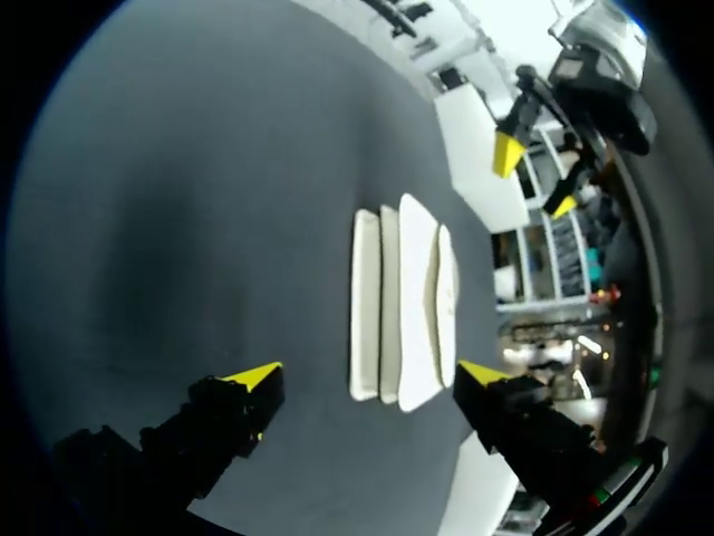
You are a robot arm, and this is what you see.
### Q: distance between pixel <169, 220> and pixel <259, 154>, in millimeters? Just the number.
96

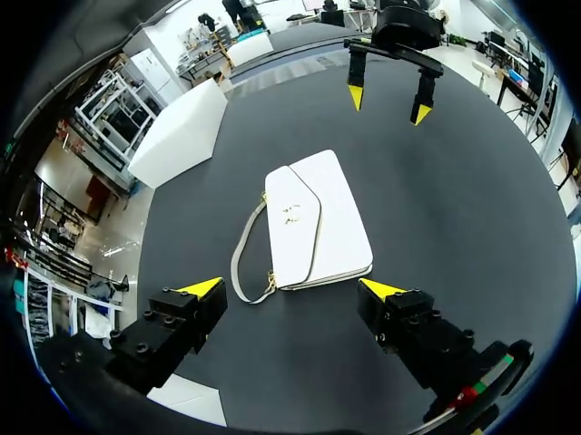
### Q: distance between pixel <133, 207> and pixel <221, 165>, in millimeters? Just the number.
2942

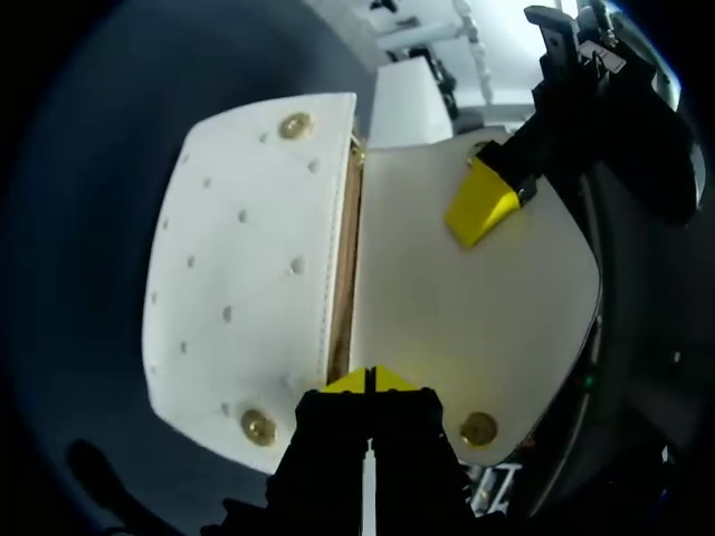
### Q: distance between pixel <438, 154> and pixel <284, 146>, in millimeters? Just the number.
94

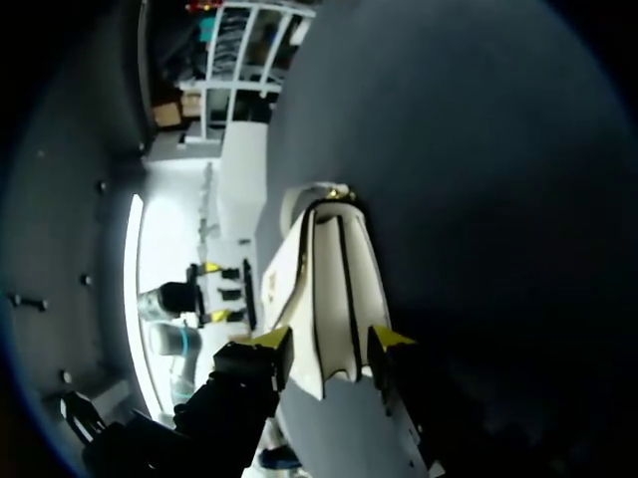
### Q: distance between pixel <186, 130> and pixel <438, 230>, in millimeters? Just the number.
4182

